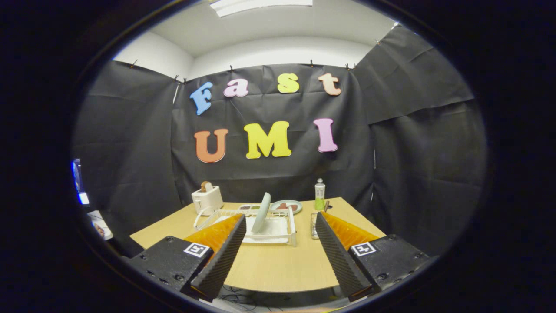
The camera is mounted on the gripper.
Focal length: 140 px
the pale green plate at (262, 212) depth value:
48.2 centimetres
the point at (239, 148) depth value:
103.9 centimetres
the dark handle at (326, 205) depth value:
73.0 centimetres
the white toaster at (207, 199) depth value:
68.7 centimetres
